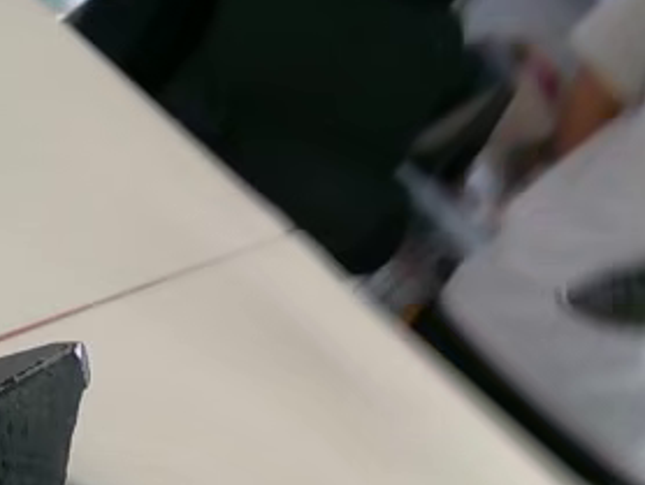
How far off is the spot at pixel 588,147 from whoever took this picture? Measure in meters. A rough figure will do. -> 1.03 meters.
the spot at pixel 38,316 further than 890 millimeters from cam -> No.
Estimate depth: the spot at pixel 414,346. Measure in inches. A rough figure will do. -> 31 inches.
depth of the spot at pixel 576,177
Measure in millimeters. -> 1015 millimeters.
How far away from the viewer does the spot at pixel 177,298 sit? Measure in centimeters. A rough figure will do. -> 53 centimeters.
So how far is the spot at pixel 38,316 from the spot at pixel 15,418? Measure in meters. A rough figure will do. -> 0.35 meters.
